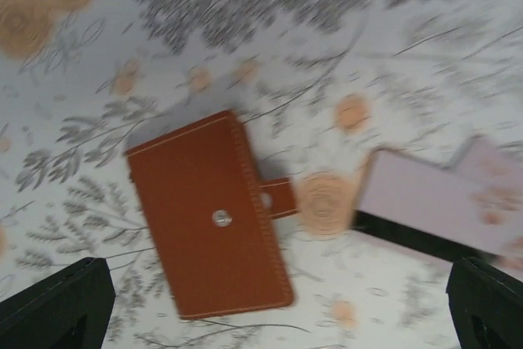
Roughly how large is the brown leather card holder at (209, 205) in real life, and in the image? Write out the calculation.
Actual span: about 10.3 cm
Opposite edges: (190, 124), (255, 309)
Span in pixels = sqrt((255 - 190)^2 + (309 - 124)^2) = 196 px
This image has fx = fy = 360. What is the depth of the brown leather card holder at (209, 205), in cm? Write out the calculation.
Depth = focal length * actual span / span in pixels = 360 * 10.3 / 196 = 18.9 cm
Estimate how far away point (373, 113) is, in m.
0.213
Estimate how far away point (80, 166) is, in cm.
22.6
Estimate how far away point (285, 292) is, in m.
0.182
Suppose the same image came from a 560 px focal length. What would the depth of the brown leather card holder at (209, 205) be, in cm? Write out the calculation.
Depth = focal length * actual span / span in pixels = 560 * 10.3 / 196 = 29.4 cm
